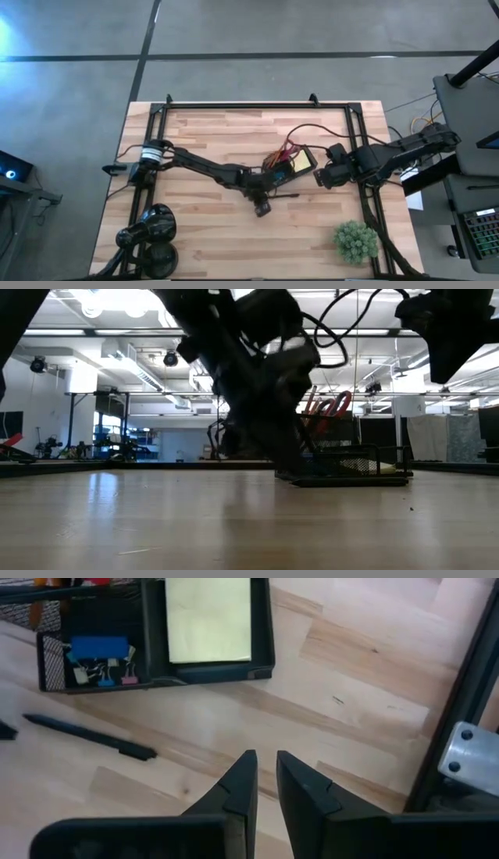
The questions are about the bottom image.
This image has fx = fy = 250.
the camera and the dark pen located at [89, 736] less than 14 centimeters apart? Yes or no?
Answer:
no
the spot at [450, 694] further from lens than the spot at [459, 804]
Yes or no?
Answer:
yes
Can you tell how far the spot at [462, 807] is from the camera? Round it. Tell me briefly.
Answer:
The spot at [462, 807] appears at a camera distance of 19 centimeters.
